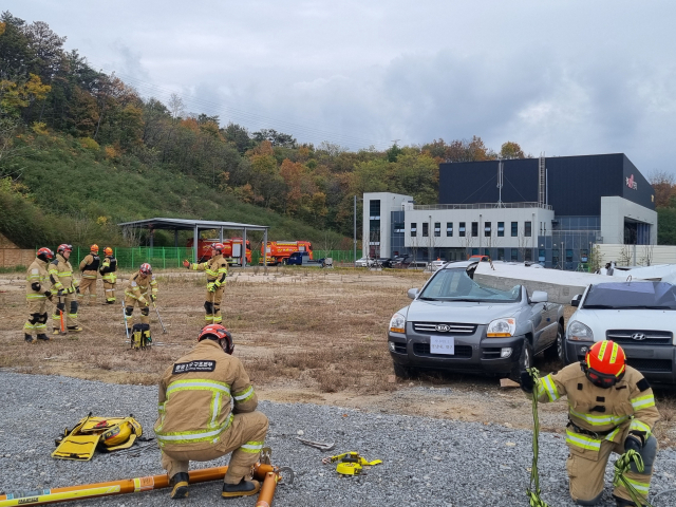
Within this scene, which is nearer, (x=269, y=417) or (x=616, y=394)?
(x=616, y=394)

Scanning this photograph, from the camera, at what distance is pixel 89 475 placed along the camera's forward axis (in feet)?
16.8

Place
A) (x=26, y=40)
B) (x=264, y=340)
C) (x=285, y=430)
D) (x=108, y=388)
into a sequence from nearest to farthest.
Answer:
1. (x=285, y=430)
2. (x=108, y=388)
3. (x=264, y=340)
4. (x=26, y=40)

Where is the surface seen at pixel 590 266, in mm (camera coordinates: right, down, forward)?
(17783, 928, 43875)

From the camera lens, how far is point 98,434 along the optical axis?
5719 mm

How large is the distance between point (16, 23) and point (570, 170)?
2664 inches

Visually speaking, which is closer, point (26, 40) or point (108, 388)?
point (108, 388)

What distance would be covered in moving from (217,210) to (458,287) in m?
70.7

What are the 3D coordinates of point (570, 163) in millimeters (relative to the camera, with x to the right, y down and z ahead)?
(26658, -10337, 71438)

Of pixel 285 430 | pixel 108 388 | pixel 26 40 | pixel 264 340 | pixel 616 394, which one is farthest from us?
pixel 26 40

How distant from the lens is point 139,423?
6.53 metres

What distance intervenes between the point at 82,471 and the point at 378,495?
97.9 inches

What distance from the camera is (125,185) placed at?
230ft

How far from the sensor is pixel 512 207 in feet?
232

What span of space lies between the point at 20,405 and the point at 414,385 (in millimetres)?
5005

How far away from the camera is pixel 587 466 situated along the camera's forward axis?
14.5 ft

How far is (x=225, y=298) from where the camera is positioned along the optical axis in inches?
941

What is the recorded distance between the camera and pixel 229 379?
4465mm

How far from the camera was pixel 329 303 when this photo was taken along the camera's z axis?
22.0m

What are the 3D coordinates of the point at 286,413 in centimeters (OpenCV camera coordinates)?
(-57, 179, 696)

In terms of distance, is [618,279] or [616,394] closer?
[616,394]

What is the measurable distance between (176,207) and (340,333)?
206 feet

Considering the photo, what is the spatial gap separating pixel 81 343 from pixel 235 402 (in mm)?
9257
